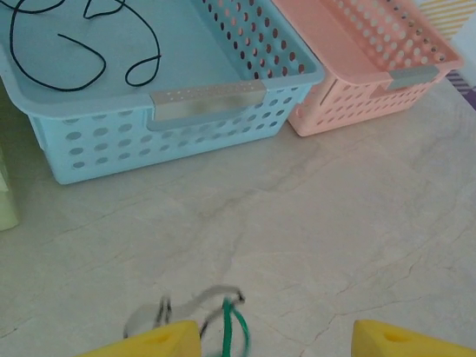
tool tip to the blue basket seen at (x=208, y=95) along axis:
15.2 cm
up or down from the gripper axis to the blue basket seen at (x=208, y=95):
Up
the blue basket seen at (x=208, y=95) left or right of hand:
Left
